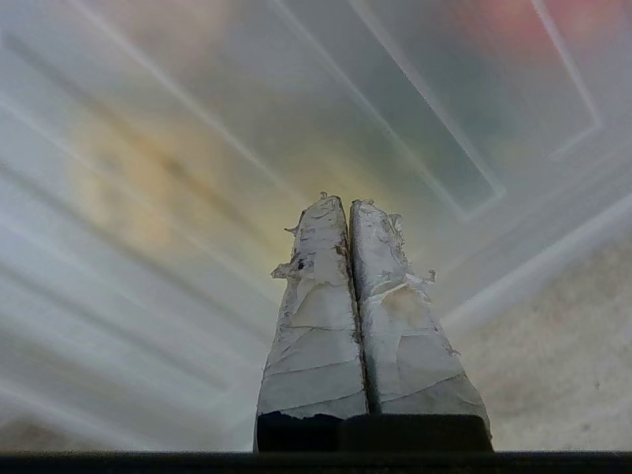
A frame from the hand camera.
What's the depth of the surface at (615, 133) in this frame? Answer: 23.3 cm
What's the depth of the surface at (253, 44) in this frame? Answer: 18.2 cm
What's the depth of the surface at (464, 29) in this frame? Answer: 19.1 cm
